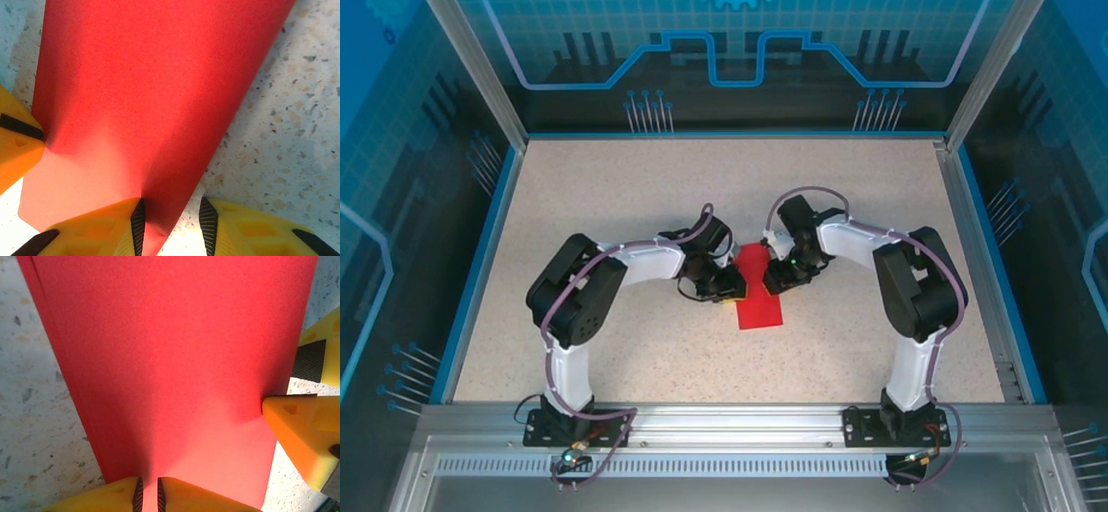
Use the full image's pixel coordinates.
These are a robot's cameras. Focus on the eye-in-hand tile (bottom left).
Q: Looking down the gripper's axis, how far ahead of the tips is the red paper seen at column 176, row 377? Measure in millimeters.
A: about 9 millimeters
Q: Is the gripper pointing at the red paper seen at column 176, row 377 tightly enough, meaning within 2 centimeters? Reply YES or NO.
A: NO
